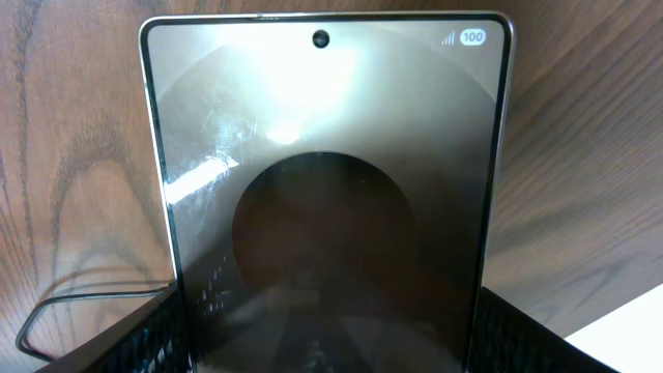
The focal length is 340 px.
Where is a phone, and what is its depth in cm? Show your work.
Position in the image: (327, 113)
Endpoints: (162, 192), (491, 192)
Apparent size = 491 - 162 = 329 px
Physical size ~ 8.0 cm
Distance = focal length * physical size / apparent size = 340 * 8.0 / 329 = 8.3 cm
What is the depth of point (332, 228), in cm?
8.4
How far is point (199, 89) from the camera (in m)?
0.08
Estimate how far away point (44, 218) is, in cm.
22.7
